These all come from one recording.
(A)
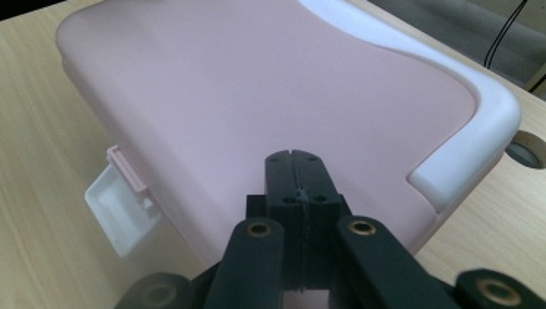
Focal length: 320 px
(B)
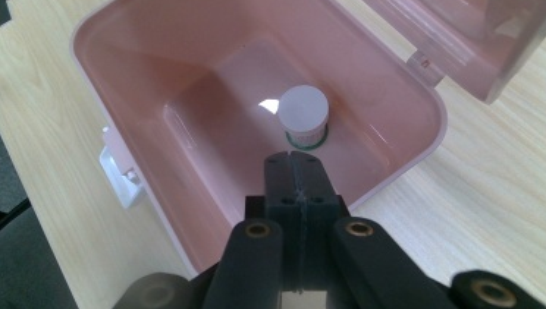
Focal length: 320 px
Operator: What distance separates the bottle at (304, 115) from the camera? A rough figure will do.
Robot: Around 253 mm.
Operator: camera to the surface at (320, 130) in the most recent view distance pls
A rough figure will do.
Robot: Around 266 mm.
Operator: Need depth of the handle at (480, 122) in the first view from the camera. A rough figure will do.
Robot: Around 137 mm.
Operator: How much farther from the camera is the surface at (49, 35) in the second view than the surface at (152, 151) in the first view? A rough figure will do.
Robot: 288 mm.
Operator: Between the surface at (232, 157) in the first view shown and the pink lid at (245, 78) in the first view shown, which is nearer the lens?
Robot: The surface at (232, 157) in the first view shown.
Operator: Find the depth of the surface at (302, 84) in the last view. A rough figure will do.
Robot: Around 319 mm.
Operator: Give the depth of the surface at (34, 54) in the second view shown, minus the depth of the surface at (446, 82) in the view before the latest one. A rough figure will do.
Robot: 239 mm.
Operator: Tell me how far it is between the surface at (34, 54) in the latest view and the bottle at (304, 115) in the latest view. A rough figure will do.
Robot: Around 375 mm.
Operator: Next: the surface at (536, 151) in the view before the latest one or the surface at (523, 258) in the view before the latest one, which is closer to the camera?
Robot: The surface at (523, 258) in the view before the latest one.
